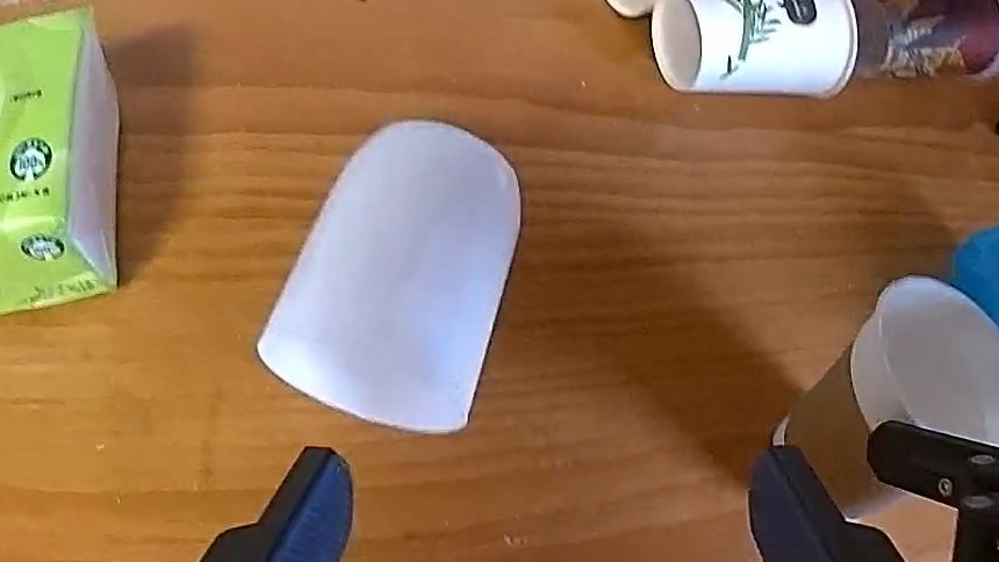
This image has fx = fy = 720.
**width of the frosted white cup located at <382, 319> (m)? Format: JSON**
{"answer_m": 0.064}

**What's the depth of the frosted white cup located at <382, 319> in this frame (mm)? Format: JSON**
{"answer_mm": 195}

